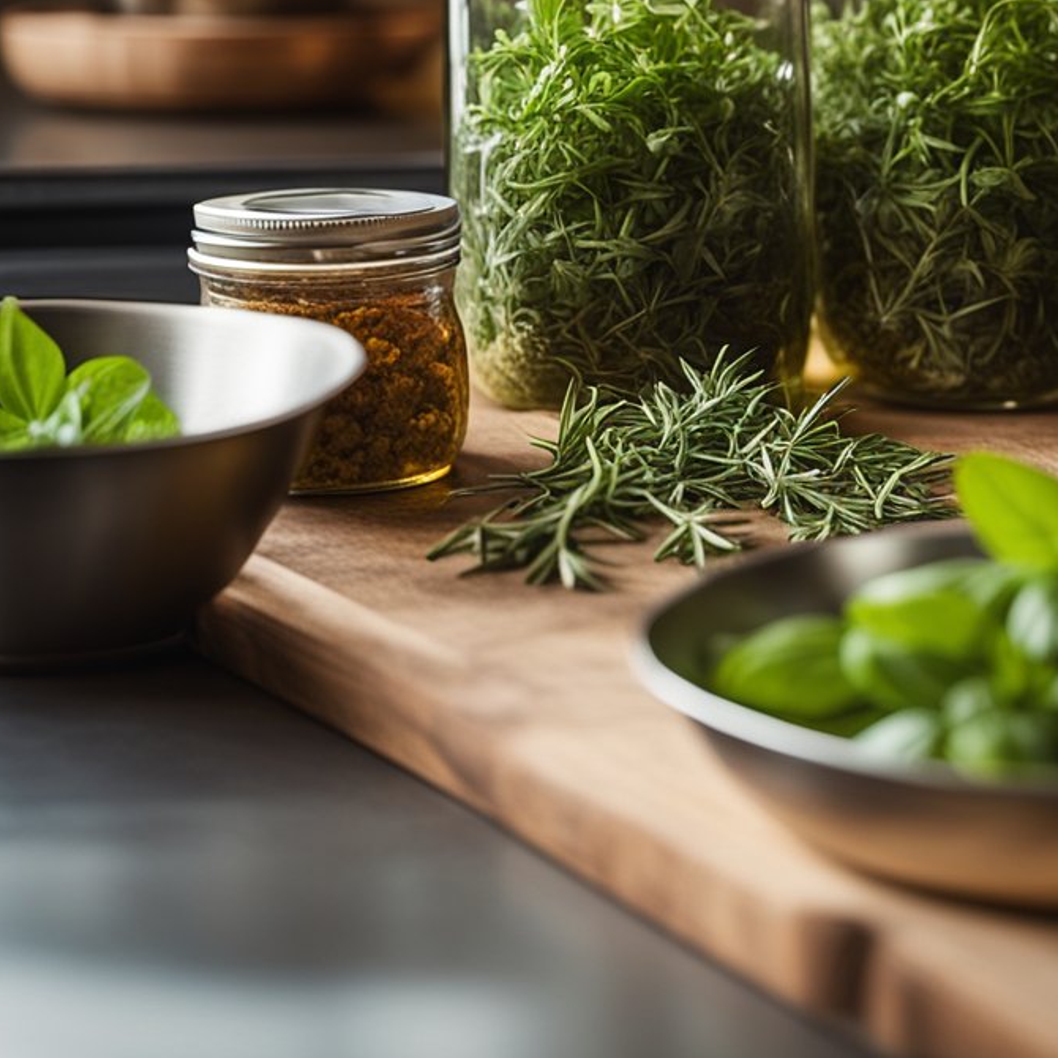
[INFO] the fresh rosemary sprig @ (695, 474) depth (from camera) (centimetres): 96
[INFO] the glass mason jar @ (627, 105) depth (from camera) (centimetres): 100
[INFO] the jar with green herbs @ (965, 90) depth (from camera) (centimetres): 102
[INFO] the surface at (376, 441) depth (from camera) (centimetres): 95
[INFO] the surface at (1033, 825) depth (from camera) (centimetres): 68
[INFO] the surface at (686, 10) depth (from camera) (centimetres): 101
